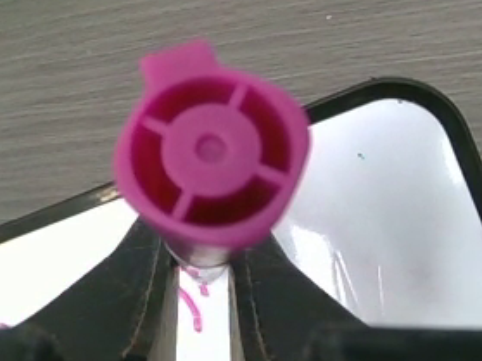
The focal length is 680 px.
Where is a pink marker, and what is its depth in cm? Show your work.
Position in the image: (211, 147)
Endpoints: (132, 114), (285, 208)
Size in the image = sqrt((285 - 132)^2 + (208 - 114)^2) = 180 px
Real size: about 1.6 cm
Distance from the camera = focal length * real size / size in the image = 680 * 1.6 / 180 = 6.0 cm
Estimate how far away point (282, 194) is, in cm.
6.0
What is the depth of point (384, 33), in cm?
34.1
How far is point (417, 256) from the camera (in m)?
0.184
